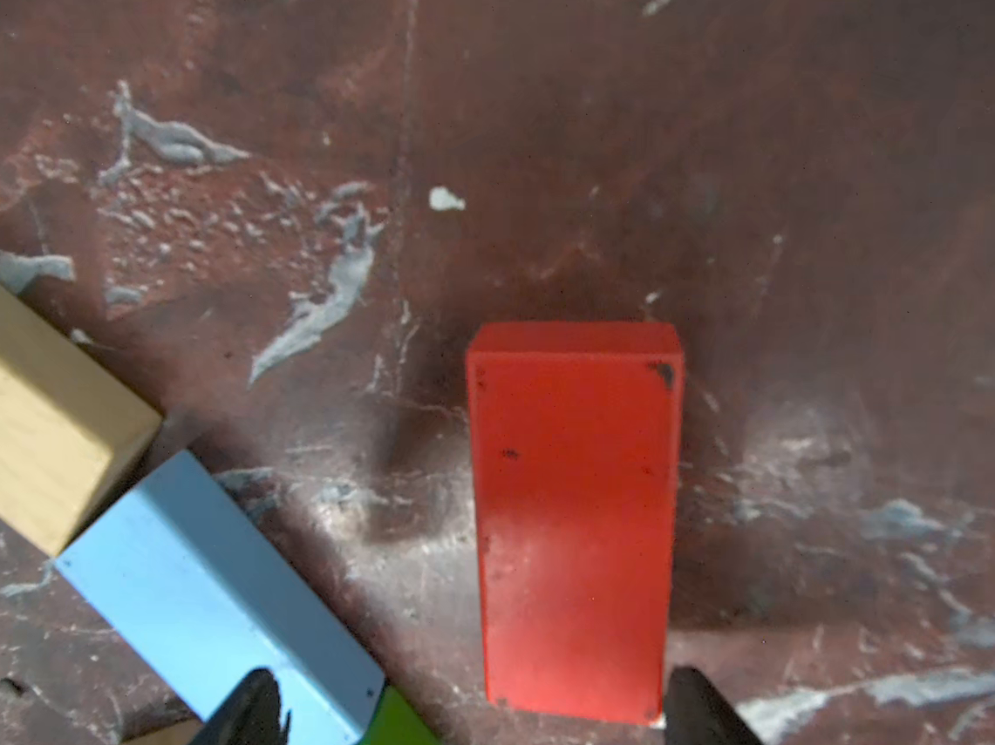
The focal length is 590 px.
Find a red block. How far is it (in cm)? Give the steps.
Pixel: (572, 387)
Opposite edges: (477, 521), (673, 523)
Apparent span = sqrt((673 - 477)^2 + (523 - 521)^2) = 196 px
True span ≈ 2.8 cm
Depth = focal length * true span / apparent span = 590 * 2.8 / 196 = 8.4 cm
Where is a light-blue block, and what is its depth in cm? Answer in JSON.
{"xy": [177, 569], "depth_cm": 10.5}
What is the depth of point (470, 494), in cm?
10.7
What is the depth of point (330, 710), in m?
0.11
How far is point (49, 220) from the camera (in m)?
0.10
